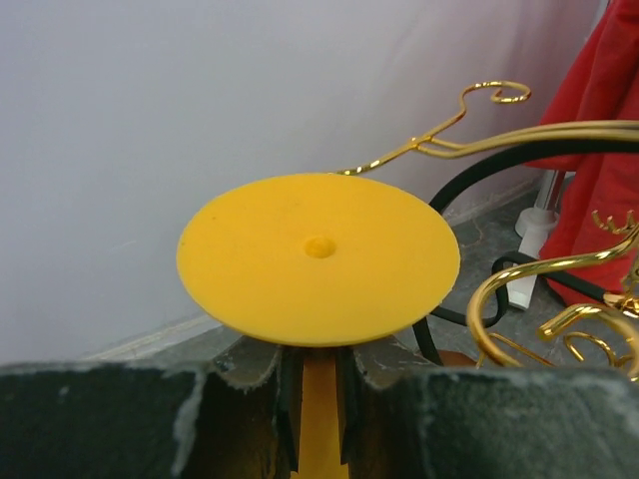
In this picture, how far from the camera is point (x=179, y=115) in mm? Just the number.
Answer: 339
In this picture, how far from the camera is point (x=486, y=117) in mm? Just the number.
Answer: 517
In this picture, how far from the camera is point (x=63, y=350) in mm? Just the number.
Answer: 407
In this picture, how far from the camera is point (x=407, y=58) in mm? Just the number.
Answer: 415
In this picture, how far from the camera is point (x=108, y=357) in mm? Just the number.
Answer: 427
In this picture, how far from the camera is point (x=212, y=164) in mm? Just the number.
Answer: 375
